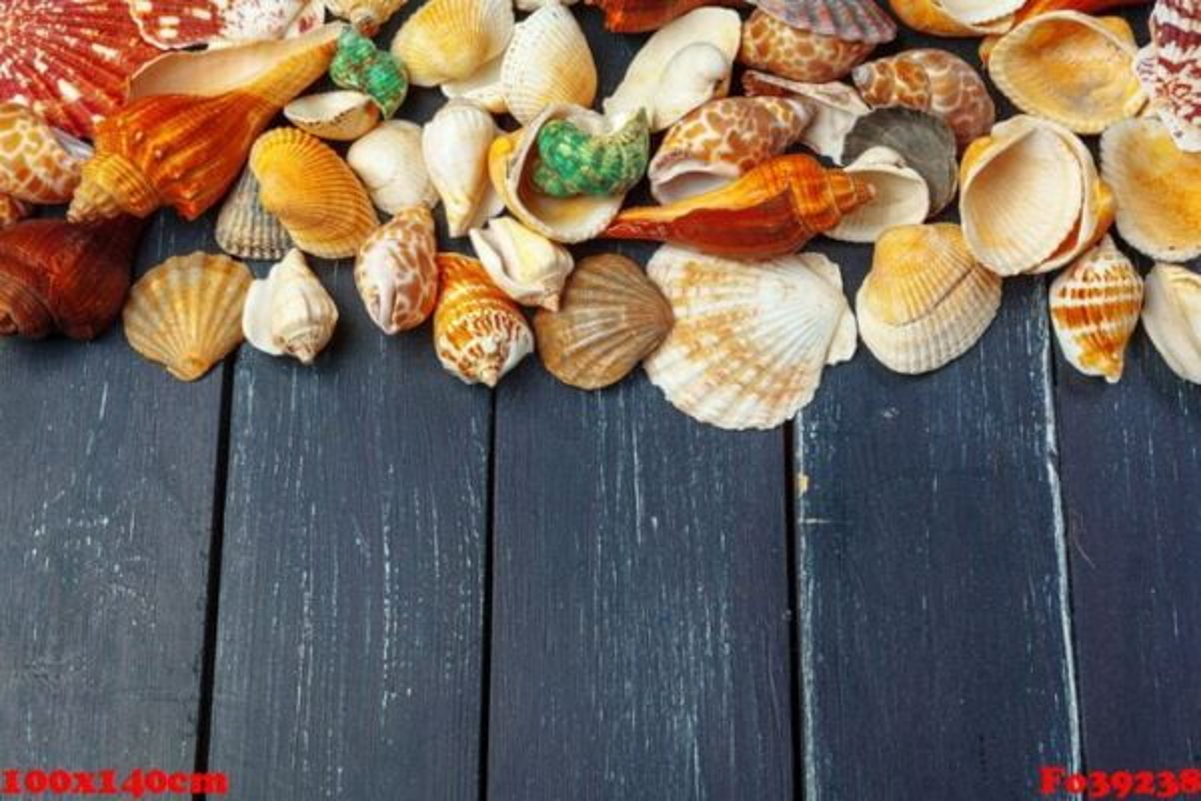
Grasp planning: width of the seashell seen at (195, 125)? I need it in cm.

4.6

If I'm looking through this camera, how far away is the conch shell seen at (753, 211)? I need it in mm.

571

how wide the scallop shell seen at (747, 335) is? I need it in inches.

2.7

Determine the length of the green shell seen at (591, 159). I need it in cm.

3.8

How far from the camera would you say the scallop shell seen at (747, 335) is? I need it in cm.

58.6

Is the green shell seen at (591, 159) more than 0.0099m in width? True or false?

True.

